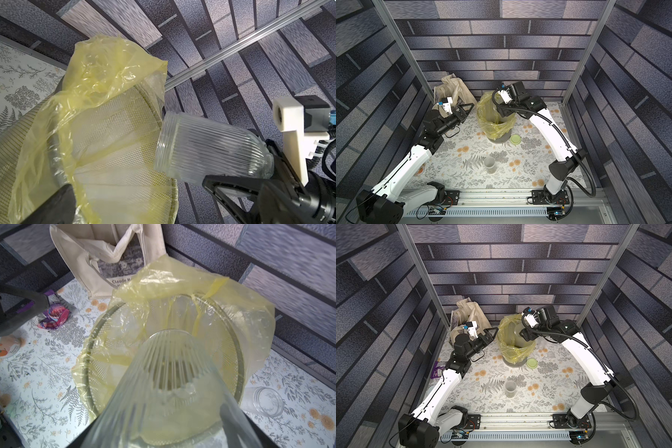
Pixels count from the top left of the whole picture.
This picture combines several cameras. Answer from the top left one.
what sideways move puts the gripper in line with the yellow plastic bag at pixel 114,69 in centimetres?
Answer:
left: 4.9 centimetres
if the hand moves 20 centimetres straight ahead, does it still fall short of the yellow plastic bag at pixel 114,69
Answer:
no
